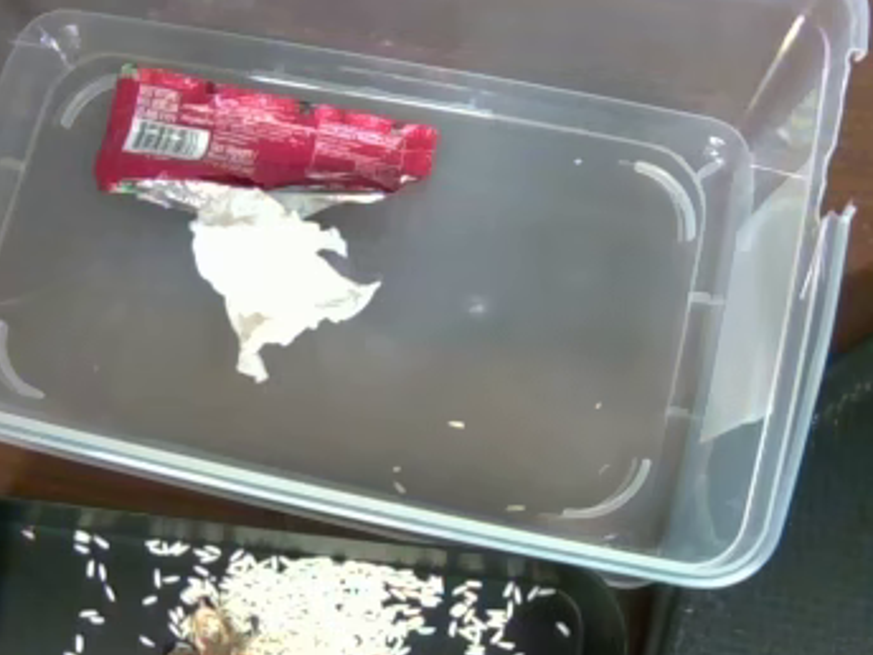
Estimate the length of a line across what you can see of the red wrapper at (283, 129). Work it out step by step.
Real span ≈ 13.7 cm
Opposite edges: (110, 129), (432, 129)
Apparent span = 432 - 110 = 322 px
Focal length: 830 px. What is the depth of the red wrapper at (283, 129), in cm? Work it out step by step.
Distance from the camera = focal length · real span / apparent span = 830 · 13.7 / 322 = 35.3 cm
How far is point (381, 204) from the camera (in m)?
0.343
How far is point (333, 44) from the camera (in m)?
0.352
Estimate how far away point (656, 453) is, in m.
0.318
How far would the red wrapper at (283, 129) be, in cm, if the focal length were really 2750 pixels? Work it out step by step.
Distance from the camera = focal length · real span / apparent span = 2750 · 13.7 / 322 = 117.0 cm
